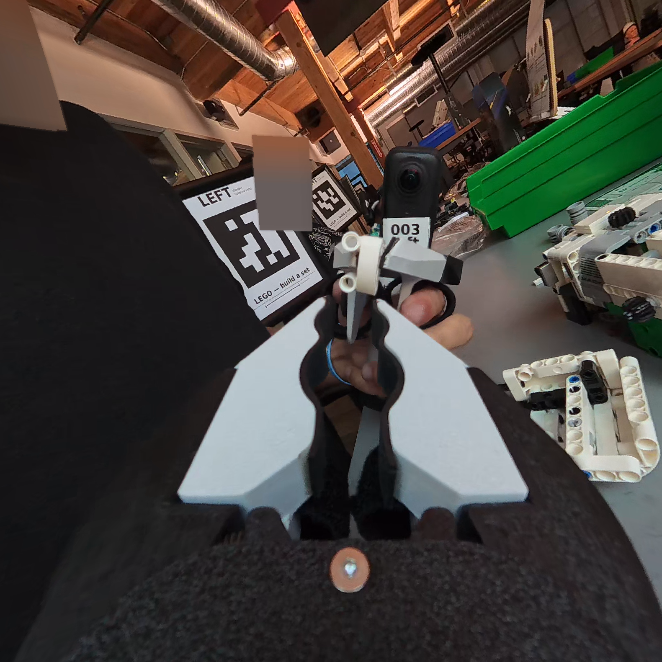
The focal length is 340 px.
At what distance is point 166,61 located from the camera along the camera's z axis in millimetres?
3590

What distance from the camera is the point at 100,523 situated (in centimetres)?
6.2

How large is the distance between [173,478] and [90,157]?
0.324 meters

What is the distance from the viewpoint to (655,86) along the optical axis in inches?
15.48

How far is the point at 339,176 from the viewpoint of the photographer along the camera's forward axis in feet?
16.287

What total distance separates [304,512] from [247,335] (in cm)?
18.4

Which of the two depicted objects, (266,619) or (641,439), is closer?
(266,619)

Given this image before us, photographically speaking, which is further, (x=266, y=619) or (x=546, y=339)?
(x=546, y=339)

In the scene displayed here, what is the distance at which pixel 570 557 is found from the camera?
51 millimetres

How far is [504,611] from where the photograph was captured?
0.043 meters

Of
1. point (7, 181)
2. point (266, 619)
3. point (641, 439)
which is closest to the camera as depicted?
point (266, 619)

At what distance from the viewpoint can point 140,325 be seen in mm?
277

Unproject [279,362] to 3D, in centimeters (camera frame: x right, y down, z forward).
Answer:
(-1.4, 1.0, 9.8)

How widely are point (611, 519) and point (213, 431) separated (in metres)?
0.080

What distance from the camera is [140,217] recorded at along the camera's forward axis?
30.1cm

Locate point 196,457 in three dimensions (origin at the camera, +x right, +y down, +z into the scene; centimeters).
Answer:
(-2.8, 2.7, 7.2)

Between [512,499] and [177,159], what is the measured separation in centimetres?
378.9

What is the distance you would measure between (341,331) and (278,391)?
0.456ft

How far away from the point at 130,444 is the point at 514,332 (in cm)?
31.3

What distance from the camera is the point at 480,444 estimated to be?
70mm

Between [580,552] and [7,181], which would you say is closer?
[580,552]

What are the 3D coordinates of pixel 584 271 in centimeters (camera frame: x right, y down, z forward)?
(16.3, -3.7, 20.4)

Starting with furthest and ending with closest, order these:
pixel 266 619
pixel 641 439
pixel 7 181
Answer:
pixel 7 181 > pixel 641 439 > pixel 266 619
